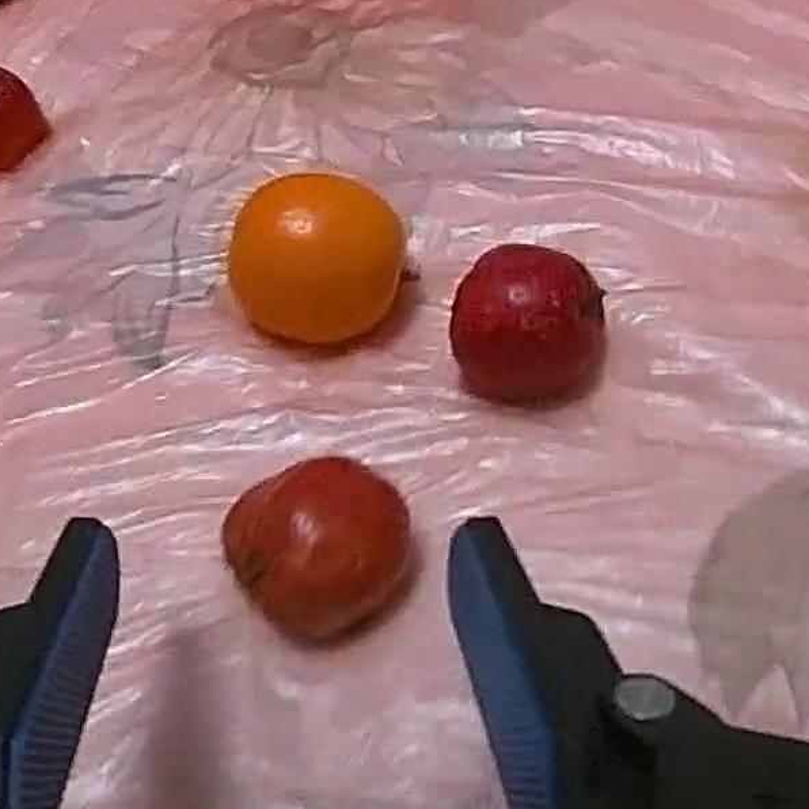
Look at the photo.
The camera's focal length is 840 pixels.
<question>Would a coin placed midway between the red fruit at (528, 330) and the small orange at (318, 245) be on the left of the small orange at (318, 245) in the photo?</question>
<answer>no</answer>
<question>In the picture, if the red fruit at (528, 330) slid a little to the right, would the sideways gap between the red fruit at (528, 330) and the small orange at (318, 245) widen?</question>
<answer>yes</answer>
